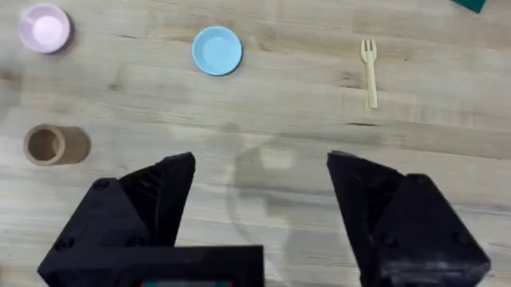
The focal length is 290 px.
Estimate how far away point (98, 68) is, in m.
0.468
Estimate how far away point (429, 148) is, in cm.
48.1
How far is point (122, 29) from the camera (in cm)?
47.1
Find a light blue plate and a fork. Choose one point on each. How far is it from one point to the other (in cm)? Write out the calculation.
Light blue plate: at (217, 50), depth: about 47.0 cm
Fork: at (368, 47), depth: about 48.1 cm
Offset in the image plane: about 24.7 cm
Depth offset = 48.1 - 47.0 = 1.1 cm
Straight-line distance = sqrt(offset in the image plane^2 + depth offset^2) = sqrt(24.7^2 + 1.1^2) = 24.7 cm
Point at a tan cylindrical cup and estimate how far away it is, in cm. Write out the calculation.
Pixel: (56, 144)
Edge pixels: (57, 126), (57, 164)
Apparent span = 164 - 126 = 38 px
True span: about 5.4 cm
Depth = focal length * true span / apparent span = 290 * 5.4 / 38 = 41.2 cm
